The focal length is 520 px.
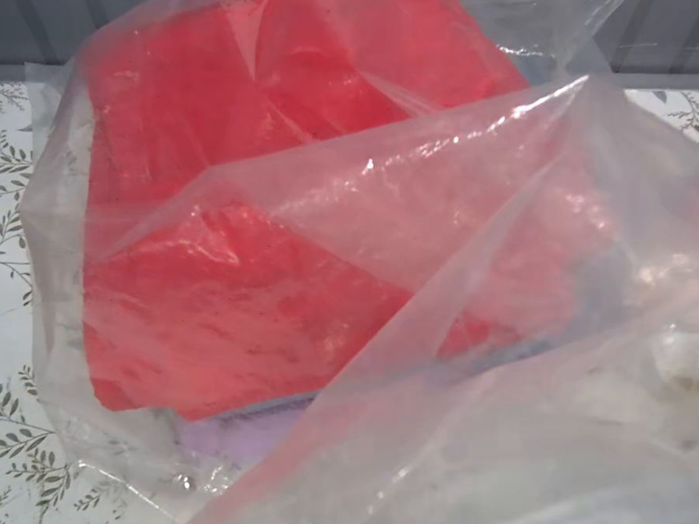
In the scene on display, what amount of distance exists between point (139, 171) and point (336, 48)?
0.114 m

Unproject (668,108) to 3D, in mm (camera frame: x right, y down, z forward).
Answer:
(263, -116, 452)

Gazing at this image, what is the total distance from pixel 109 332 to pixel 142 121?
0.324 ft

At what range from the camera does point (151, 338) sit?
224 millimetres

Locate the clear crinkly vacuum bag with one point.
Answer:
(491,433)

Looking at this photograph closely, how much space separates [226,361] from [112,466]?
114mm

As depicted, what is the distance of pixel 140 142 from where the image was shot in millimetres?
254

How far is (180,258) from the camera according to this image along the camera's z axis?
0.670 ft

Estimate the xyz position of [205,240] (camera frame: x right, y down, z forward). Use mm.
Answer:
(-55, -7, 202)

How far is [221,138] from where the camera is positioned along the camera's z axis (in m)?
0.249

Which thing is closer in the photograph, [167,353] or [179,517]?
[167,353]

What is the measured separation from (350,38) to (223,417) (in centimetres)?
19.6

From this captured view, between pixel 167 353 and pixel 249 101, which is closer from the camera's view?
pixel 167 353

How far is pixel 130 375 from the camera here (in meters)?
0.231

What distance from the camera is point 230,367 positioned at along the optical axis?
0.231 metres

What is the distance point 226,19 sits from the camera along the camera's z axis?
30.0 centimetres

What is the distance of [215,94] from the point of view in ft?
0.871
